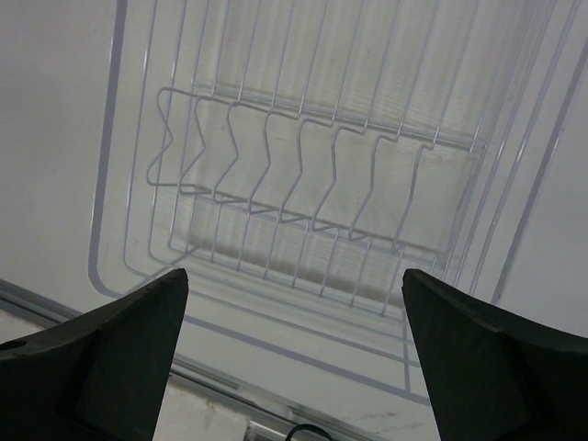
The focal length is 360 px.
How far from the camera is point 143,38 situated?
0.367 metres

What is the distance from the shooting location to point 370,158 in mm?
337

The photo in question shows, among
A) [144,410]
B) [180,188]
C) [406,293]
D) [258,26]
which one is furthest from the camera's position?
[180,188]

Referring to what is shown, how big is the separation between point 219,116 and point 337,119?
0.119 meters

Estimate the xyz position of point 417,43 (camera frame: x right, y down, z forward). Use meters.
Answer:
(0.104, -0.157, 0.313)

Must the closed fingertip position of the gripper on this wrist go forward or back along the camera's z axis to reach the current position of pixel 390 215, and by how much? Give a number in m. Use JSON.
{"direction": "forward", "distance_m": 0.193}

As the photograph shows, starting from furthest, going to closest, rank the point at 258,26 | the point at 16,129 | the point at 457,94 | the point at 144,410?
1. the point at 16,129
2. the point at 258,26
3. the point at 457,94
4. the point at 144,410

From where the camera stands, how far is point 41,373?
0.065m

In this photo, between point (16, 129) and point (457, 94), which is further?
point (16, 129)

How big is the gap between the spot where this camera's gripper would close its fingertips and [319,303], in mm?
232

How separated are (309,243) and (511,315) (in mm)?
273

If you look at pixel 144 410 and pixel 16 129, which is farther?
pixel 16 129

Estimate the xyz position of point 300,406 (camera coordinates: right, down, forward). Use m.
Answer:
(0.003, 0.202, 0.396)

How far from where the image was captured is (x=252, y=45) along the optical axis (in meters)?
0.344

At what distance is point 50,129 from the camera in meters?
0.408

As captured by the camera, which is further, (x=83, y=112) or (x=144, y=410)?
(x=83, y=112)

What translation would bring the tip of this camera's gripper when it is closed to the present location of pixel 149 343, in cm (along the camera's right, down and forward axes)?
(-4.4, 1.4, -3.8)

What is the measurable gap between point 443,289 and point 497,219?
0.245m

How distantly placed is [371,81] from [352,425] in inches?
13.85

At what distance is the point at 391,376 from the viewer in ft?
1.204

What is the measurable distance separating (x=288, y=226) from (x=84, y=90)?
0.269 metres

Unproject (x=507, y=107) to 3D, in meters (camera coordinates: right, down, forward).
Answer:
(0.178, -0.098, 0.305)

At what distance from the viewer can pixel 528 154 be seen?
0.307m

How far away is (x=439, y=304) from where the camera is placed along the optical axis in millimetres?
112

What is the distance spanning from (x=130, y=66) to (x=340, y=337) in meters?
0.358

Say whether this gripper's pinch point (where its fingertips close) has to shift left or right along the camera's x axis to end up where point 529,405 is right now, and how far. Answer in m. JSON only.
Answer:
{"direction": "right", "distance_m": 0.047}

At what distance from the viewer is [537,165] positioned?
0.307 metres
